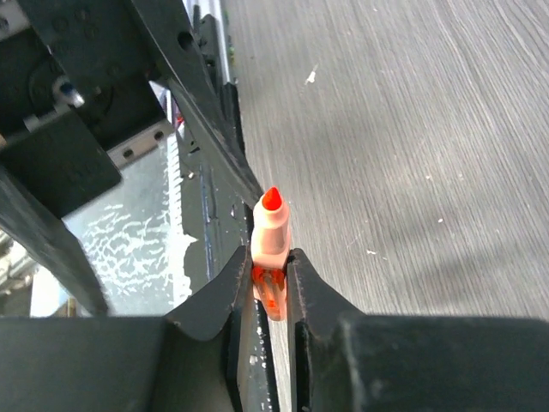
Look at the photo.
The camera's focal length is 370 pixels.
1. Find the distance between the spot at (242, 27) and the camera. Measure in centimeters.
47.4 centimeters.
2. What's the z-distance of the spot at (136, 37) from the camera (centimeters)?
17.2 centimeters.
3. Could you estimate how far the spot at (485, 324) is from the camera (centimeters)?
3.3 centimeters.
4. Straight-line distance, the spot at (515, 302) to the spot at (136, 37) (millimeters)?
257 millimeters.
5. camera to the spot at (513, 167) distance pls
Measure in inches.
9.5 inches.
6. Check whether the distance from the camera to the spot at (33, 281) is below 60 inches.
Yes.
